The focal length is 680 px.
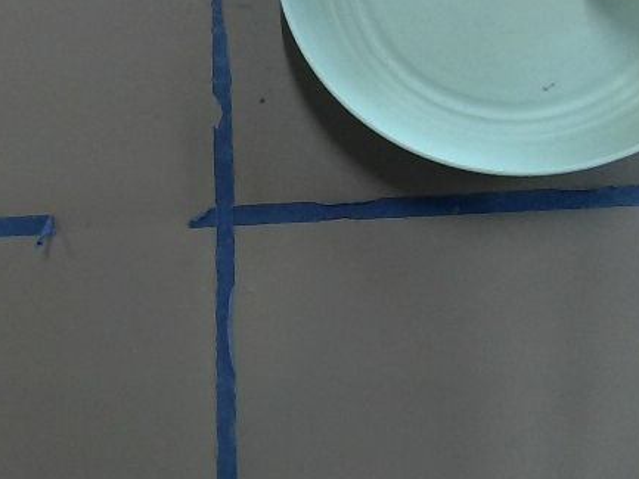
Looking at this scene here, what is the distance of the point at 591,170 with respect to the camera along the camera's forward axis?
12.43 inches

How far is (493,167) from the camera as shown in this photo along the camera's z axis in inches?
11.61

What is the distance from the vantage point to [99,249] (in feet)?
1.17

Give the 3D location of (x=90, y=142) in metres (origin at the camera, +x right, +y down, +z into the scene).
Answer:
(-0.118, -0.051, 0.360)

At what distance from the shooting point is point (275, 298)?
1.118 feet

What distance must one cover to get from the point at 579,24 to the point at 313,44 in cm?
12.7

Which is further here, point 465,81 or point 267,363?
point 267,363

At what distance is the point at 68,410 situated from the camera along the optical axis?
1.173 ft

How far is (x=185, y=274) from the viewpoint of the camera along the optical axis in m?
0.35

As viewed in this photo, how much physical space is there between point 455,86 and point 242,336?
160 mm

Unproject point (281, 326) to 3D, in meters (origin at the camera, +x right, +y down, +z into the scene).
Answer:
(-0.019, 0.042, 0.340)

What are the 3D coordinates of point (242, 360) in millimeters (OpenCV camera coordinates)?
(-37, 59, 343)

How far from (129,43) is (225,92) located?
5.9 centimetres

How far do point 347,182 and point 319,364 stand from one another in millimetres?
90

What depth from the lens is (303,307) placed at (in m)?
0.34

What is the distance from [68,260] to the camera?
1.182ft

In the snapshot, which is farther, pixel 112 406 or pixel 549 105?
pixel 112 406

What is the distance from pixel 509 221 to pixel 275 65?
0.14 m

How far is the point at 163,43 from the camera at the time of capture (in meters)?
0.35

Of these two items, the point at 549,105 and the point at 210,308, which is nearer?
the point at 549,105

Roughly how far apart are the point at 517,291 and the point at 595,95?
3.89 inches
